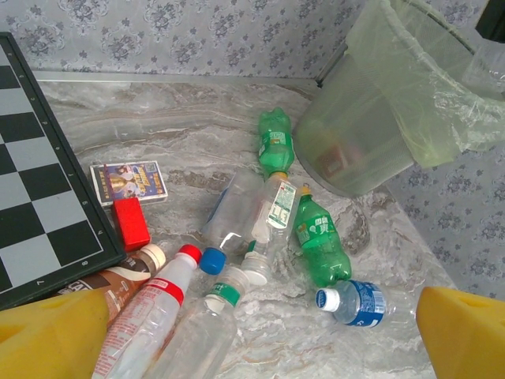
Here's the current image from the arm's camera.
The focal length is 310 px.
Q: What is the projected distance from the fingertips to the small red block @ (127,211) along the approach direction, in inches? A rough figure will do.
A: 10
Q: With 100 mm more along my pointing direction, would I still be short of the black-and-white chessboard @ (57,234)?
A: Yes.
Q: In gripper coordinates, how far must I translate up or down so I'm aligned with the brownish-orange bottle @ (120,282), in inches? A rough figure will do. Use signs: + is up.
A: -6
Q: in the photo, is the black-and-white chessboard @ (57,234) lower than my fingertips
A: No.
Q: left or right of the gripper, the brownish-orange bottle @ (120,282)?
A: left
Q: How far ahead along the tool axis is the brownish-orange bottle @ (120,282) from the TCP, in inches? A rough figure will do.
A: 7
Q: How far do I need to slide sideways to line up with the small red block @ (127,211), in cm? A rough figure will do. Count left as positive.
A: 16
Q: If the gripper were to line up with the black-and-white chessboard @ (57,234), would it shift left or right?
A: left
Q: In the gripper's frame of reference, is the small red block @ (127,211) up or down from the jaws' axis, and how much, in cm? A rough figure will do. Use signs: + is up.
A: -11
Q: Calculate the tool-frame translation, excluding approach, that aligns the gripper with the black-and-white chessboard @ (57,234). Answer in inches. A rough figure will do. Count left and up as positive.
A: [8, -4]
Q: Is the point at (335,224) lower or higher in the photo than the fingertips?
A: Higher.
